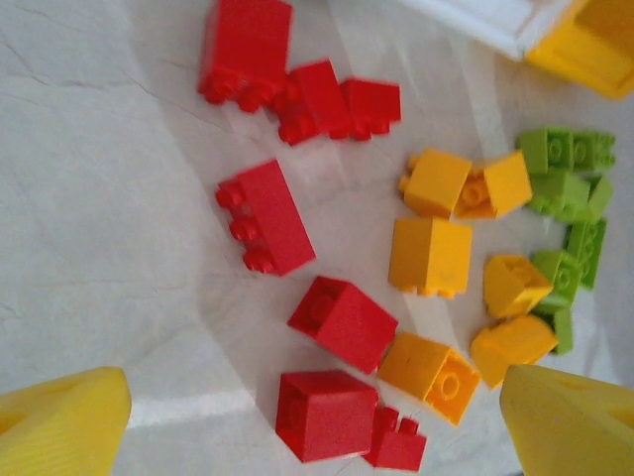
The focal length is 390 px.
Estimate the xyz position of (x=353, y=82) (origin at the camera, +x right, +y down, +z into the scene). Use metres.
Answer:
(0.020, -0.074, 0.184)

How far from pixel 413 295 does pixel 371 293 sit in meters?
0.032

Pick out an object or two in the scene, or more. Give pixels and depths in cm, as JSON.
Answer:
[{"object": "red brick", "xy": [332, 415], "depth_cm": 18.0}]

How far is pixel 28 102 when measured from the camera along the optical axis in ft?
0.494

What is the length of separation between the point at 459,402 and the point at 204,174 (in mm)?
177

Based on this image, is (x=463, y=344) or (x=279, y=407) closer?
(x=279, y=407)

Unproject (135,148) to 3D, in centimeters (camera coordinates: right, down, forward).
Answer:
(-7.7, -4.0, 16.9)

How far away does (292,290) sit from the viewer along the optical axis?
8.07 inches

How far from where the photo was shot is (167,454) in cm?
17.6

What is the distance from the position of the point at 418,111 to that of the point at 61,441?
238mm

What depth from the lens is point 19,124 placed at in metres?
0.149

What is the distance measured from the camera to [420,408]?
24.7 cm

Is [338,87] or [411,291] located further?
[411,291]

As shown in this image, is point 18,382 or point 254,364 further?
point 254,364

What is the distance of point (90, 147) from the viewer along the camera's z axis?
16.1 centimetres

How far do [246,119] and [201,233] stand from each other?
0.198 feet

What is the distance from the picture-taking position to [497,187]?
233 millimetres

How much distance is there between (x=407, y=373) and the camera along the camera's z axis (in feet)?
0.702
